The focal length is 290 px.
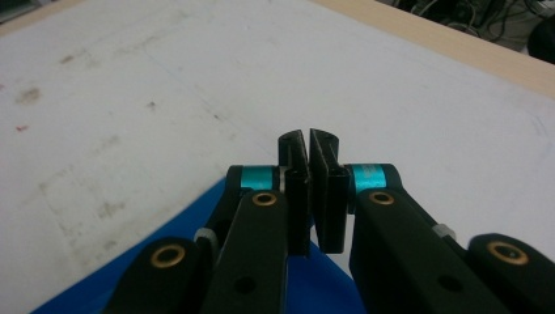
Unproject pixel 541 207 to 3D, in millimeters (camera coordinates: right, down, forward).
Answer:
(179, 34, 191)

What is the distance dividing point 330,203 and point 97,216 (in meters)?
0.211

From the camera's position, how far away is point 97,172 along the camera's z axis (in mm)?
249

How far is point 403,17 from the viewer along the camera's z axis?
0.334 meters

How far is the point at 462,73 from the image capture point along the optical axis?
27.0cm

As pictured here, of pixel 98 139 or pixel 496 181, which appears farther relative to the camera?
pixel 98 139

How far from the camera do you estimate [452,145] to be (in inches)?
8.90

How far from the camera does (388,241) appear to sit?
58mm

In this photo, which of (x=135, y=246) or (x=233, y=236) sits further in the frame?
(x=135, y=246)

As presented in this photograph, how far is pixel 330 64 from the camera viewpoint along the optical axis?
0.298 m

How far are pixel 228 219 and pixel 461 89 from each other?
0.268 metres

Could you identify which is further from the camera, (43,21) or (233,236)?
(43,21)

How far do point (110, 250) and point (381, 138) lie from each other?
227mm

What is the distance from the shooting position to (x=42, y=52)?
0.376 m

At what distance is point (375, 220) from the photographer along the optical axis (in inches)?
2.56

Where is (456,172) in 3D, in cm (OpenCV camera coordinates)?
(13.5, 1.2, 21.3)

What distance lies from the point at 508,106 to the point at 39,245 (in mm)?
396
